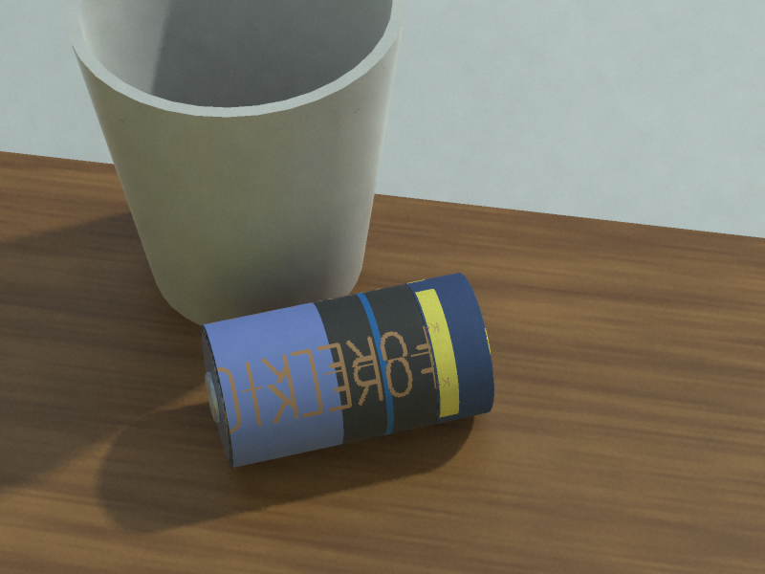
What's the camera depth reading for point (564, 382) in centimeters? 49.1 cm
Is the battery near (347, 368) more distant from the camera than 34 cm? Yes
Depth of point (382, 167) from the viewer in centimeters? 54.3 cm
distance point (237, 377) and the battery near (347, 368)
Use centimeters. 2.4 cm
